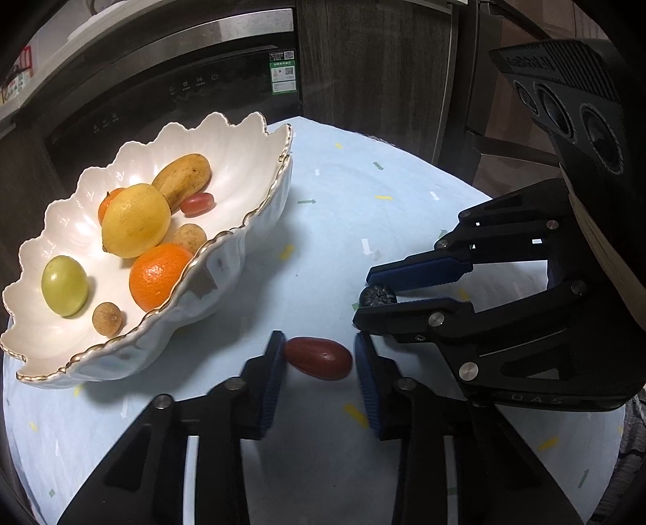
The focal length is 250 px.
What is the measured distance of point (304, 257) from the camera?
0.547ft

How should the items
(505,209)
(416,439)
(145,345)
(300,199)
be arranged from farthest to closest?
(300,199) → (505,209) → (145,345) → (416,439)

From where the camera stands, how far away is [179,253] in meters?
0.121

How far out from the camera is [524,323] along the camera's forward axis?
6.3cm

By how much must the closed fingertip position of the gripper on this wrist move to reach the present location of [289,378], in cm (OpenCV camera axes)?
(-1.5, 1.7, -1.4)

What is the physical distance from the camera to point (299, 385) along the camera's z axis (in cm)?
11.4

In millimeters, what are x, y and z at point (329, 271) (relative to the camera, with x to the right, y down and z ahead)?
(6, -2, 158)

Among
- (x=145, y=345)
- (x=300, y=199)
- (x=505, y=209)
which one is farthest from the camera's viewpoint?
(x=300, y=199)

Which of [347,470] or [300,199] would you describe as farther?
[300,199]

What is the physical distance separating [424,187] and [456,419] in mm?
207

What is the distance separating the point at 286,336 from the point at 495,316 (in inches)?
4.03

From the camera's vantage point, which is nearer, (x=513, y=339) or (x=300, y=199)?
(x=513, y=339)

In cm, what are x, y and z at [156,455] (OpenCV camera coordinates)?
(-4.2, 4.7, 4.0)

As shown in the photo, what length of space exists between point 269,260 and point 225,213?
2.52 inches

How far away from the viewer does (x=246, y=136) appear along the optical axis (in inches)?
7.72

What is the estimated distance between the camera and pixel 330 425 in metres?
0.101

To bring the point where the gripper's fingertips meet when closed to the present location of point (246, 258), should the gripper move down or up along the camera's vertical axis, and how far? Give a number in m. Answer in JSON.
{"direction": "up", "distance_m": 0.046}

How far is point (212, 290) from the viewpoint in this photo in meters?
0.095

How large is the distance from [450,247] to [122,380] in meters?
0.208

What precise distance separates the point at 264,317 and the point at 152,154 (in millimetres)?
244

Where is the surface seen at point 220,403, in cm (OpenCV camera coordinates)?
(-3.1, 4.0, 6.6)

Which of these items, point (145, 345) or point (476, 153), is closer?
point (145, 345)

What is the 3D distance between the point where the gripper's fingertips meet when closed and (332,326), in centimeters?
1.0

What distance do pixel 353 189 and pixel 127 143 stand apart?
0.895ft

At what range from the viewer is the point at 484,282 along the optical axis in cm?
14.4

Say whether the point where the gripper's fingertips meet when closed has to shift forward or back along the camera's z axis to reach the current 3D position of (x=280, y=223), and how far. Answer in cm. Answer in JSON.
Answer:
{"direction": "forward", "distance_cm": 5.9}

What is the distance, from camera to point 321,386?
0.113 metres
